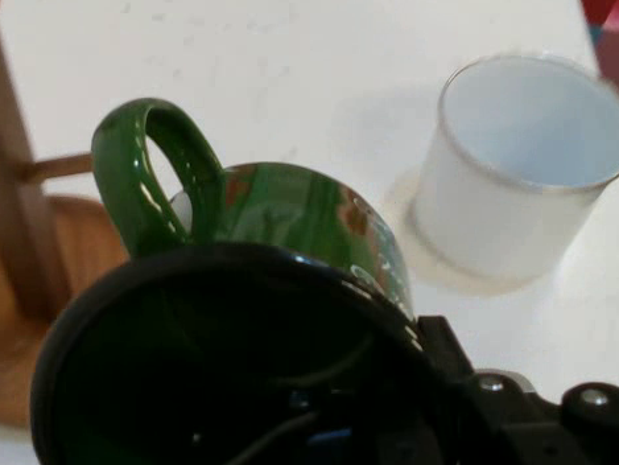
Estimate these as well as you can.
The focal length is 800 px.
Q: What's the z-distance of point (x=543, y=178) from the camera? Reply in plain English.
A: The estimated depth of point (x=543, y=178) from the camera is 49.5 cm.
Q: Find the distance between point (x=1, y=445) and the camera. Reply in plain English.
A: The camera is separated from point (x=1, y=445) by 41.5 cm.
Q: farther from camera: point (x=24, y=447) or point (x=23, y=17)? Reply in plain English.
A: As for point (x=24, y=447) and point (x=23, y=17), the farther away is point (x=23, y=17).
Q: Along the viewing direction, how far away is point (x=388, y=115)? Reply in plain English.
A: The distance from the camera to point (x=388, y=115) is 58.3 cm.
Q: distance from camera to point (x=273, y=44)? Reply in plain English.
A: Seen from the camera, point (x=273, y=44) lies at a depth of 61.9 cm.
Q: Report the depth value at point (x=582, y=233). Reply in plain English.
A: By my estimate, point (x=582, y=233) is 53.6 cm from the camera.
